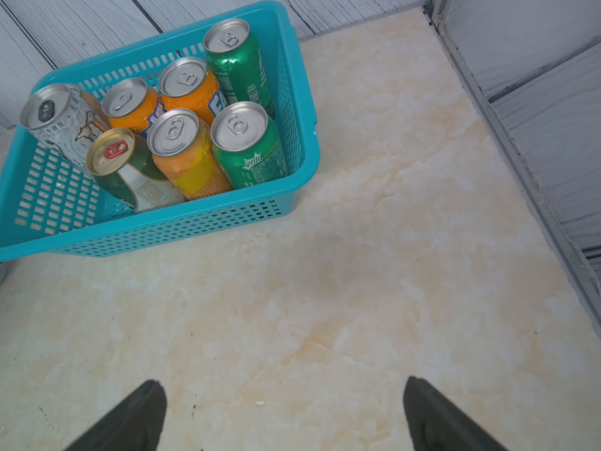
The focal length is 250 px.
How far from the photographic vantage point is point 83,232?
0.735 feet

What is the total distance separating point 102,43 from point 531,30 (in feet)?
2.009

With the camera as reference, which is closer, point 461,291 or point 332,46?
point 461,291

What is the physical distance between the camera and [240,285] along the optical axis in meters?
0.290

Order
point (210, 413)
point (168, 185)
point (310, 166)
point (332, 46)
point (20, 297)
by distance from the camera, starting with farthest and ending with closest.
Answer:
point (332, 46) → point (20, 297) → point (168, 185) → point (210, 413) → point (310, 166)

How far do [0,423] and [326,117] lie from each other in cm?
53.9

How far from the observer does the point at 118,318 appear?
0.291 metres

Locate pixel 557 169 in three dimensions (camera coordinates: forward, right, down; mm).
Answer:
(315, 295, -59)

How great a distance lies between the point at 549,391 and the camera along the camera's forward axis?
22.3cm

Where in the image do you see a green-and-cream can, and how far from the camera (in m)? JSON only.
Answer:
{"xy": [126, 171], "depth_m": 0.236}

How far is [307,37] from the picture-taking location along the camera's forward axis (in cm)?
45.3

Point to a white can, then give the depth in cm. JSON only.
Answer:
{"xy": [55, 117], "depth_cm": 22.6}

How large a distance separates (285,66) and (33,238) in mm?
331

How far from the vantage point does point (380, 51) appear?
1.358 ft

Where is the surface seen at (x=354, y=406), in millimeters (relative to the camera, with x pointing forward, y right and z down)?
(231, 50, 158)

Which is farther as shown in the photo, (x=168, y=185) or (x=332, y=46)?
(x=332, y=46)

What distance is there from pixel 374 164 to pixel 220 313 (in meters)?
0.254

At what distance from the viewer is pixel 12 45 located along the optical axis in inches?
15.79

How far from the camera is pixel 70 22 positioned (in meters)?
0.388

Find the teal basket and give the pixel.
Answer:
(148,229)
